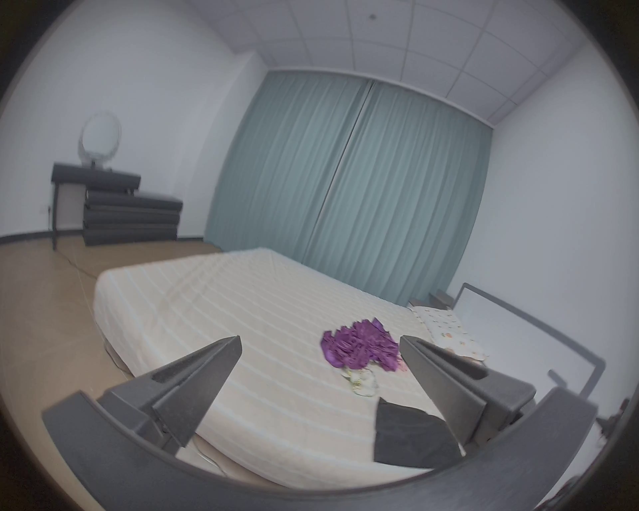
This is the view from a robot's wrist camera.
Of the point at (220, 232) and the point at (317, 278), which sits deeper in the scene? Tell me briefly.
I think the point at (220, 232).
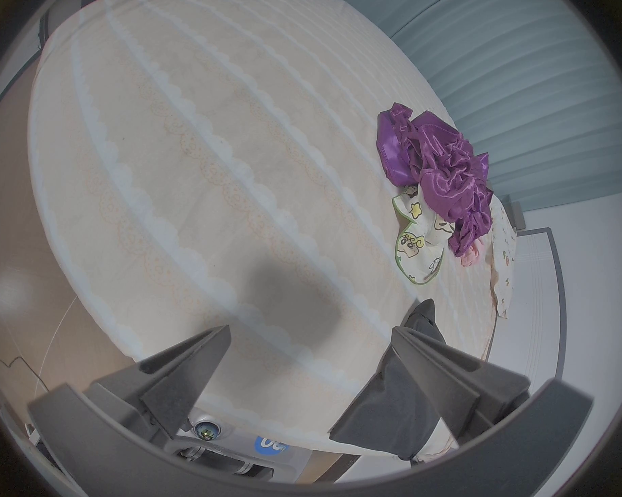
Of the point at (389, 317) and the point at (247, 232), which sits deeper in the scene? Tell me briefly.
I think the point at (389, 317).
